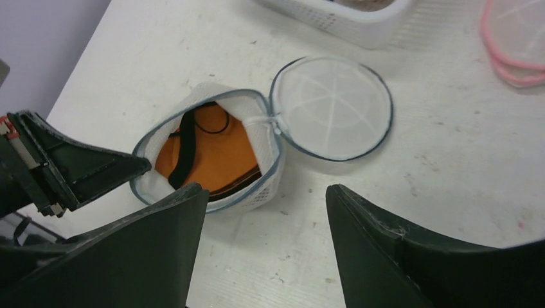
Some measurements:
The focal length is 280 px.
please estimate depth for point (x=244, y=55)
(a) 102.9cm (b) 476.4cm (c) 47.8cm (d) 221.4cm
c
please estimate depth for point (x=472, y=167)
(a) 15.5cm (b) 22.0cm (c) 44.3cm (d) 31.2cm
d
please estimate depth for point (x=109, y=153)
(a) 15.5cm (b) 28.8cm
b
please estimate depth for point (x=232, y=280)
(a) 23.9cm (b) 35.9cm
b
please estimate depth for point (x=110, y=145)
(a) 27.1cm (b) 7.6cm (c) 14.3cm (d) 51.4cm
d
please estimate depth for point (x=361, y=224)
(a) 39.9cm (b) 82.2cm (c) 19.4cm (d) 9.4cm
d
